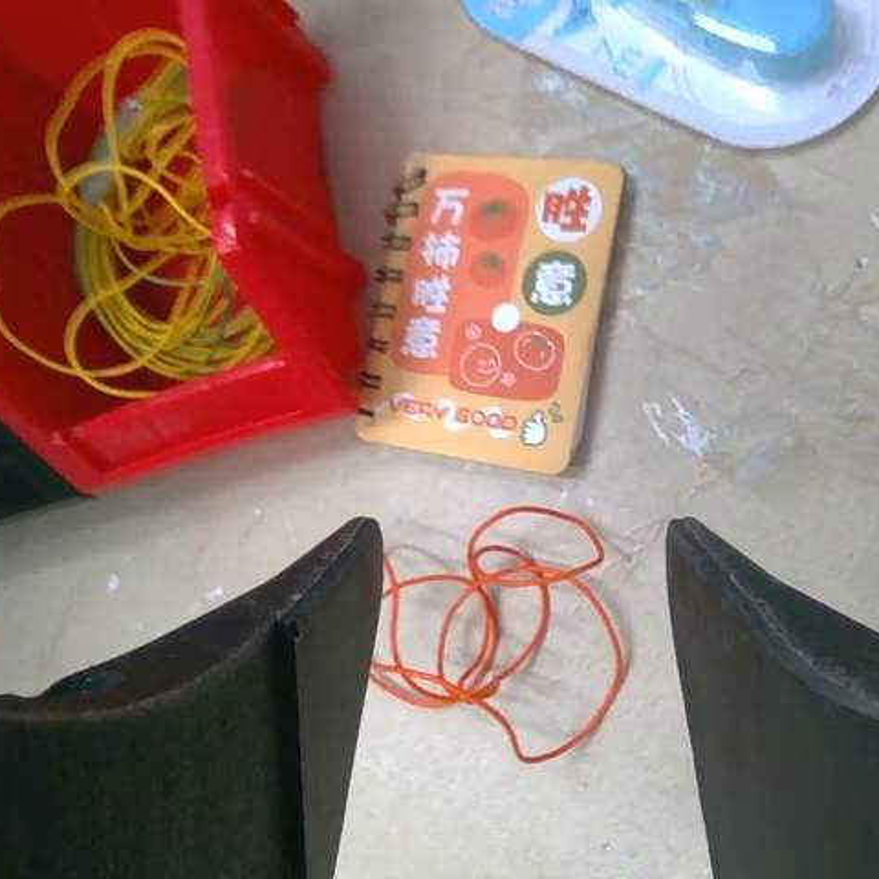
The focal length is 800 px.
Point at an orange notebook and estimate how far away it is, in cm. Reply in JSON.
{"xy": [491, 310], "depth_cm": 26.7}
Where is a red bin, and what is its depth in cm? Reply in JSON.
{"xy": [271, 257], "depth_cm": 23.8}
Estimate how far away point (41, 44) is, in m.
0.296
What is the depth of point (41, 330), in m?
0.285
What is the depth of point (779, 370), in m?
0.242
